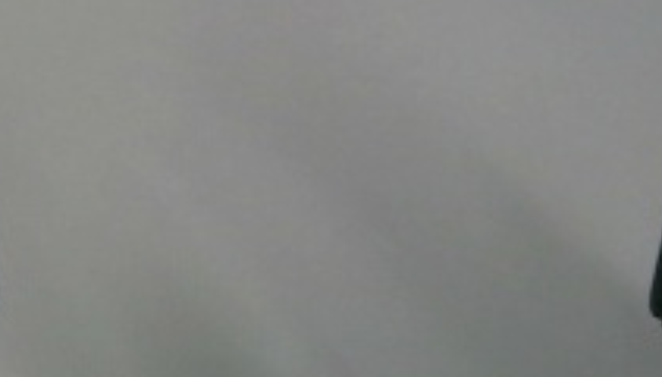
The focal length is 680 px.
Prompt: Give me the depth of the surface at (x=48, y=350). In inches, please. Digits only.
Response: 6.3

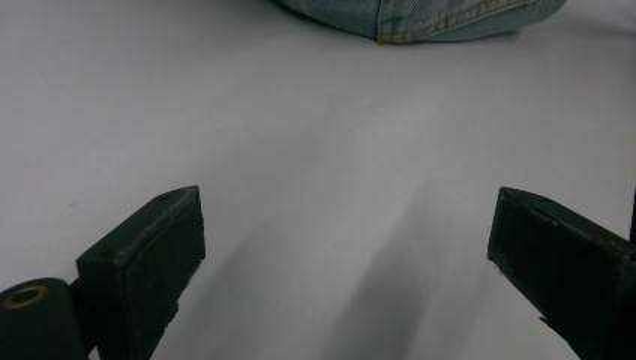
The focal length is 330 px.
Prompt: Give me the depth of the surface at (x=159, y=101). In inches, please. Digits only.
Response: 5.7

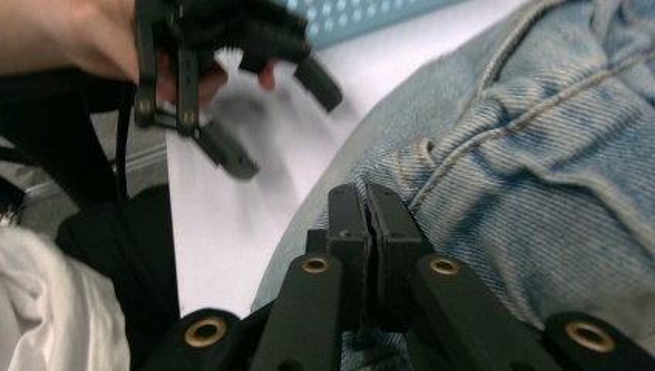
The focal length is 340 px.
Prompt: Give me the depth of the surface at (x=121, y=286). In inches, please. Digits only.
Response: 11.5

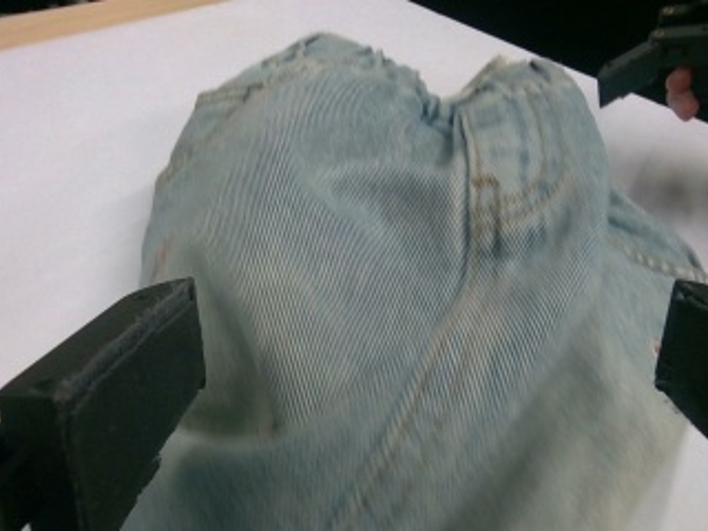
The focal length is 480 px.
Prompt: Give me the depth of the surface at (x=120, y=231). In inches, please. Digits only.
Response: 9.3

